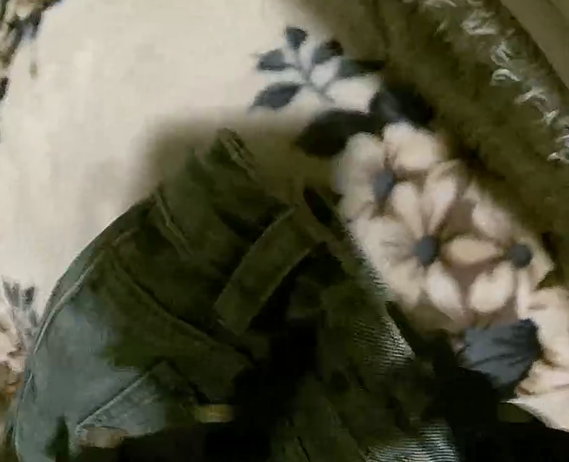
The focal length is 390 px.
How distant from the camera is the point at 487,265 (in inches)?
5.77

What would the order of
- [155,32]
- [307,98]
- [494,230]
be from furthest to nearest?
[155,32] > [307,98] > [494,230]

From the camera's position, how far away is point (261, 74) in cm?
17.4

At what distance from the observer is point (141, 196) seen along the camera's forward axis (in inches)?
7.37

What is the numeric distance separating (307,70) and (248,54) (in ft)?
0.105

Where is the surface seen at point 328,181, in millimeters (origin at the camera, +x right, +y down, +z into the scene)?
(19, -21, 165)

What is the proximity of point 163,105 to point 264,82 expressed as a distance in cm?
5.5

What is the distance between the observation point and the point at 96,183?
0.196 meters

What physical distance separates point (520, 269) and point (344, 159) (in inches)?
3.59

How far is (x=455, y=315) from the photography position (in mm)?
149

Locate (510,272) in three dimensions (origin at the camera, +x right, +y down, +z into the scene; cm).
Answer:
(9.6, 1.8, 14.4)

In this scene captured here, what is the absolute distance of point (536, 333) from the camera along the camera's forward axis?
0.140 meters

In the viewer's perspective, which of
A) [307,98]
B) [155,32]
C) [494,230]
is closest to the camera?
[494,230]

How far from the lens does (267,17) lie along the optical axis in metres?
0.175

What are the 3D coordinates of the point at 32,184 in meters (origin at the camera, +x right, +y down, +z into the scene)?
(-0.169, -0.030, 0.214)

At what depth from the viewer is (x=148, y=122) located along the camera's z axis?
0.188 m

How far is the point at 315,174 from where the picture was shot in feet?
0.545

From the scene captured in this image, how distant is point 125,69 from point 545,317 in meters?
0.251

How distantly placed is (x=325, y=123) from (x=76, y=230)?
151 millimetres

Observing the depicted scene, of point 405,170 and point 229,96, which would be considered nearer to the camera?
point 405,170

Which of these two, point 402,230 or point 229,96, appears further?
point 229,96

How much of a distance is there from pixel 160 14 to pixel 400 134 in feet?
0.508

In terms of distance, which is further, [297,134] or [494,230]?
[297,134]
